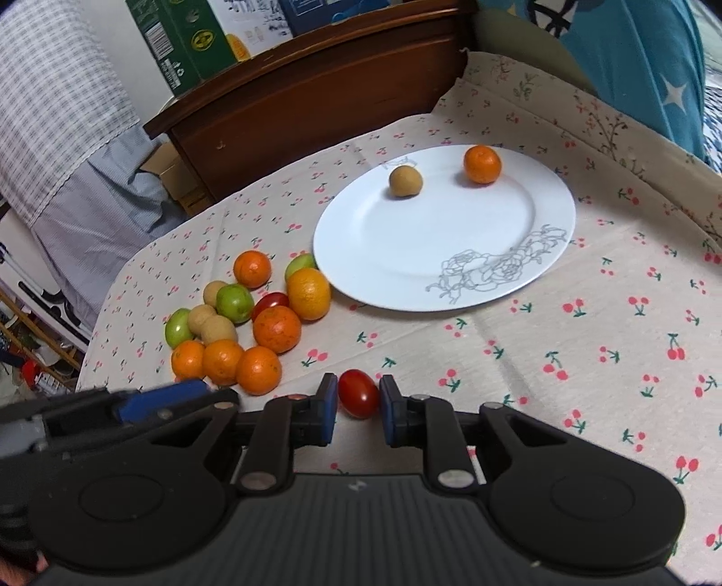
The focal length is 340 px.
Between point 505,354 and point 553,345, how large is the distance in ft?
0.09

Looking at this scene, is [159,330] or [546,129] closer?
[546,129]

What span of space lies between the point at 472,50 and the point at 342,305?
1.301ft

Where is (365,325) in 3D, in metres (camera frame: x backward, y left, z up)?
(-0.212, -0.005, -0.014)

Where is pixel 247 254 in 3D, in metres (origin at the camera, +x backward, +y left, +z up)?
(-0.272, 0.092, 0.041)

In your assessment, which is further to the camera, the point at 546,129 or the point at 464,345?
the point at 546,129

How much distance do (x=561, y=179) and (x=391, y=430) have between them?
9.24 inches

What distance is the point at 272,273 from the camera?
285 mm

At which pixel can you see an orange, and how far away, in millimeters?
(482, 165), 245 millimeters

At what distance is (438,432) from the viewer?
0.253ft

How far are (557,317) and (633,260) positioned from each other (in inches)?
2.99

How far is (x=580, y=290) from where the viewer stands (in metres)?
0.17

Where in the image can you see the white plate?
(406, 235)

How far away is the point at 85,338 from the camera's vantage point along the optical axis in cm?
71.9

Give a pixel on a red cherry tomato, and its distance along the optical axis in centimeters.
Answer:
(359, 395), 15.3 centimeters

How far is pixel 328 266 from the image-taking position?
24.2 centimetres

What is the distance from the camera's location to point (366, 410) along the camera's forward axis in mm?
157

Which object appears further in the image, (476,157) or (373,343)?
(476,157)

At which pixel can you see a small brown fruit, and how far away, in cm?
(405, 181), 27.0 cm

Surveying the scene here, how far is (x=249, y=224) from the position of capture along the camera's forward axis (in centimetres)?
35.9

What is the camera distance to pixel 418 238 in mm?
245
